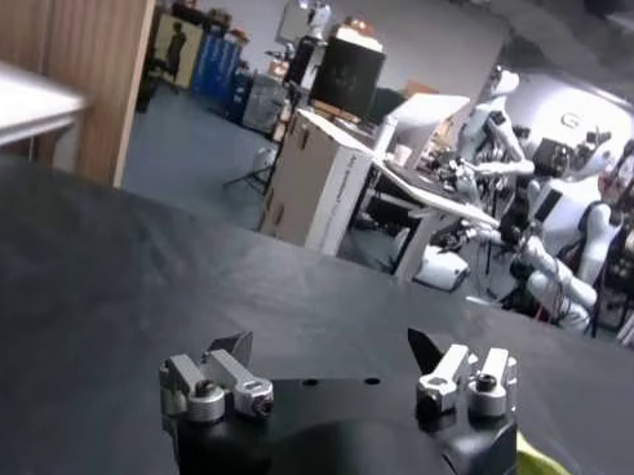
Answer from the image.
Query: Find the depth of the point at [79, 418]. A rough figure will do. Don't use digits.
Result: twenty-five centimetres
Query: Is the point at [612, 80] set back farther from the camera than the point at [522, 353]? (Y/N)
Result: Y
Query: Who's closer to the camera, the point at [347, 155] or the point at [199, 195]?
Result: the point at [347, 155]
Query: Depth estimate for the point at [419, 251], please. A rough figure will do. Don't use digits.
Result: one hundred sixty-three centimetres
